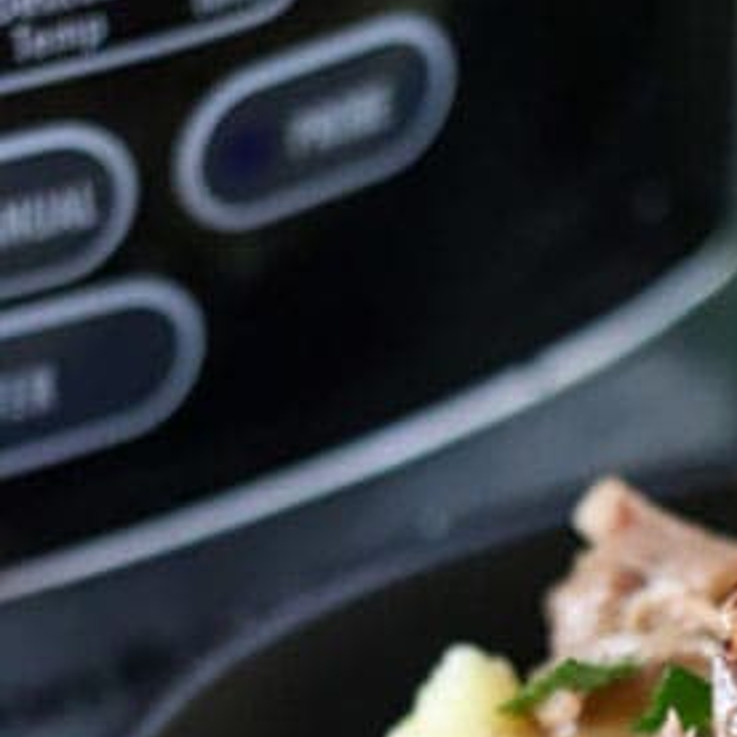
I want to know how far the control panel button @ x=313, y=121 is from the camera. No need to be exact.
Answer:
17 in
